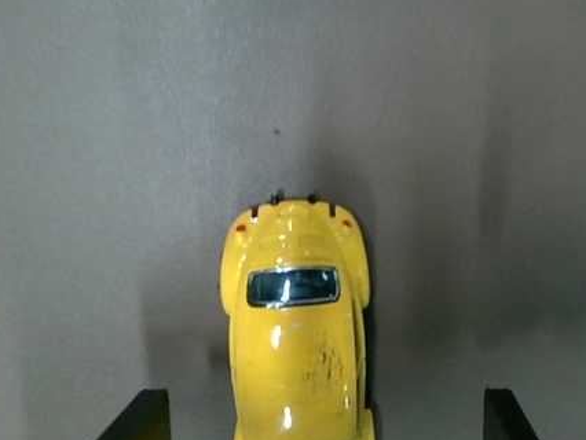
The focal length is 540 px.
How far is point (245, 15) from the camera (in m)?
0.167
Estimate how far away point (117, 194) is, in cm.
17.2
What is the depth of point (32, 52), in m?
0.163
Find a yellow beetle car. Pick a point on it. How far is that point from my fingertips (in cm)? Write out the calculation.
Where the fingertips would meet: at (328, 399), depth ≈ 16.4 cm
Yellow beetle car: at (295, 274), depth ≈ 14.7 cm
Forward = object depth − fingertip depth = 14.7 − 16.4 = -1.7 cm
Right of the fingertips ≈ -0.8 cm
Down from the fingertips ≈ -4.1 cm
Total distance = √(forward² + right² + down²) = √((-1.7)² + (-0.8)² + (-4.1)²) = 4.5 cm
